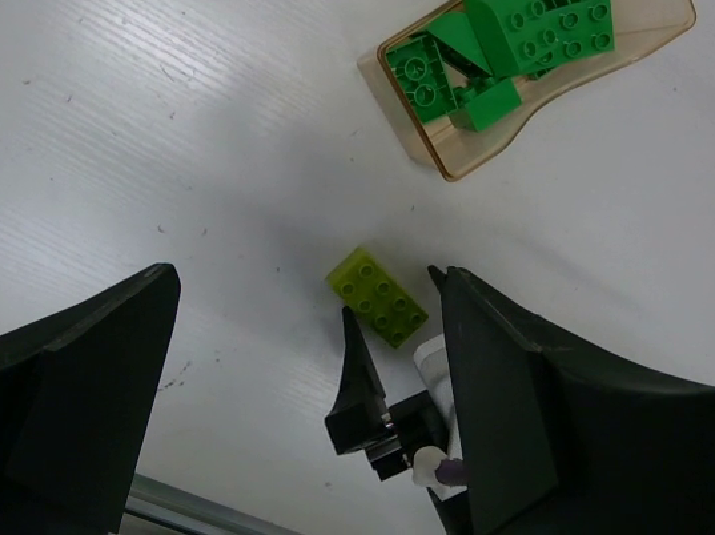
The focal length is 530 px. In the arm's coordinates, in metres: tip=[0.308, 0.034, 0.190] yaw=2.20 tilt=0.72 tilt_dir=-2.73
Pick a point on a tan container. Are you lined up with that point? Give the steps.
Tan container: at (651, 1)
Spot straight below the gripper: (262, 194)
Error right in the image: about 0.238 m
Error up in the image: about 0.118 m
Image right, in the arm's axes = (cos(yaw), sin(yaw)) = (cos(2.20), sin(2.20)) = (-0.589, 0.808)
Image up, in the arm's axes = (-sin(yaw), cos(yaw)) = (-0.808, -0.589)
Move = error right * image right + error up * image up = 0.238 * (-0.589, 0.808) + 0.118 * (-0.808, -0.589) = (-0.236, 0.123) m
Goal = tip + move = (0.308, 0.034) + (-0.236, 0.123) = (0.072, 0.157) m
Distance to move = sqrt((-0.236)^2 + 0.123^2) = 0.266 m
Lined up (within 0.02 m)? 0.266 >= 0.02, so no
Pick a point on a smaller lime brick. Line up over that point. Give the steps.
Smaller lime brick: at (368, 289)
Spot straight below the gripper: (262, 194)
Error right in the image: about 0.064 m
Error up in the image: about -0.060 m
Image right, in the arm's axes = (cos(yaw), sin(yaw)) = (cos(2.20), sin(2.20)) = (-0.589, 0.808)
Image up, in the arm's axes = (-sin(yaw), cos(yaw)) = (-0.808, -0.589)
Move = error right * image right + error up * image up = 0.064 * (-0.589, 0.808) + (-0.060) * (-0.808, -0.589) = (0.011, 0.087) m
Goal = tip + move = (0.308, 0.034) + (0.011, 0.087) = (0.319, 0.121) m
Distance to move = sqrt(0.011^2 + 0.087^2) = 0.088 m
Lined up to begin with (within 0.02 m)? 0.088 >= 0.02, so no
